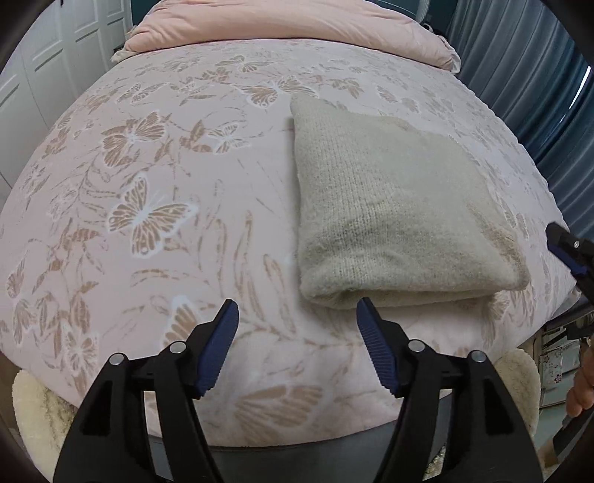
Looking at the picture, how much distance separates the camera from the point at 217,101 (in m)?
0.325

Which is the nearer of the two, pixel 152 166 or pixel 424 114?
pixel 152 166

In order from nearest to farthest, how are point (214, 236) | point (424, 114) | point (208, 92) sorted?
point (214, 236) → point (208, 92) → point (424, 114)

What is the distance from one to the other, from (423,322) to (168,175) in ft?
1.062

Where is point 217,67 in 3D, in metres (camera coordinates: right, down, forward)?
(-0.194, -0.428, 0.415)

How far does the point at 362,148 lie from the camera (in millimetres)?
200

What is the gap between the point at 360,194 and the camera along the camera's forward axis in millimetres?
167

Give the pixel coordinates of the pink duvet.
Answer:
(289, 21)

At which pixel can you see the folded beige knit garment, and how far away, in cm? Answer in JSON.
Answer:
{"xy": [389, 208], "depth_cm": 15.9}

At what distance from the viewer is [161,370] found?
59 millimetres

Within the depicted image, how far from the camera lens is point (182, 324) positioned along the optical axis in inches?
6.35

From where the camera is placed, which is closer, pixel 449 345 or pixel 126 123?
pixel 449 345

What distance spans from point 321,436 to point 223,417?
83 millimetres

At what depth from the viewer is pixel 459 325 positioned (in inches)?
7.51

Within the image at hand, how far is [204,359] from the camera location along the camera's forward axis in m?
0.071

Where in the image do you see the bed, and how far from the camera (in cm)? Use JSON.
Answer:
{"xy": [155, 178], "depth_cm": 23.2}

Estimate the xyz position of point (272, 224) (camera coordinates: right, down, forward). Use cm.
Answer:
(-2.3, -1.7, 22.0)

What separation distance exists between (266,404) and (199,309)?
0.309ft

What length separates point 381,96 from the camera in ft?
1.376

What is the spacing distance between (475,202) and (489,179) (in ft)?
0.919
